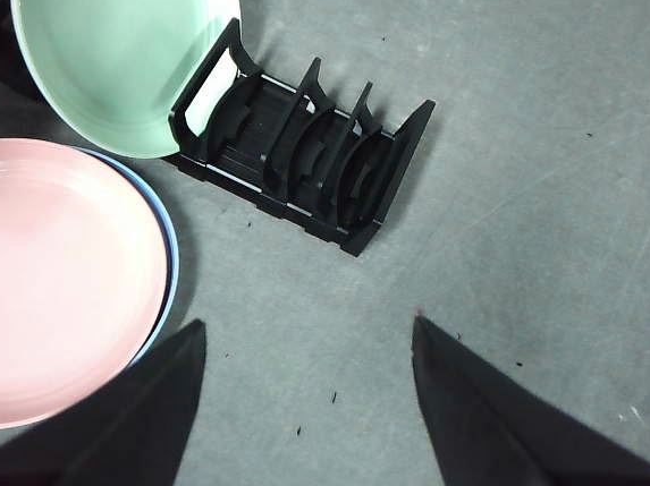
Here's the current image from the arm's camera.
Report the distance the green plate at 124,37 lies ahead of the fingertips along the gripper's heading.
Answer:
30.8 cm
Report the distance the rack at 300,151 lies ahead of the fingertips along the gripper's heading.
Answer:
32.2 cm
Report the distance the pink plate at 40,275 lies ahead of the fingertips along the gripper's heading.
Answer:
23.7 cm
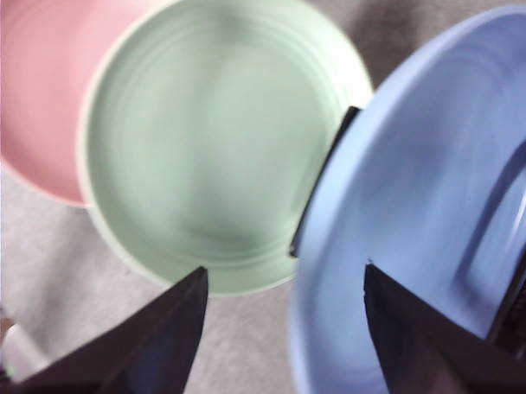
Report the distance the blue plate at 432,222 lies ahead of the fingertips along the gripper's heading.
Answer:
7.9 cm
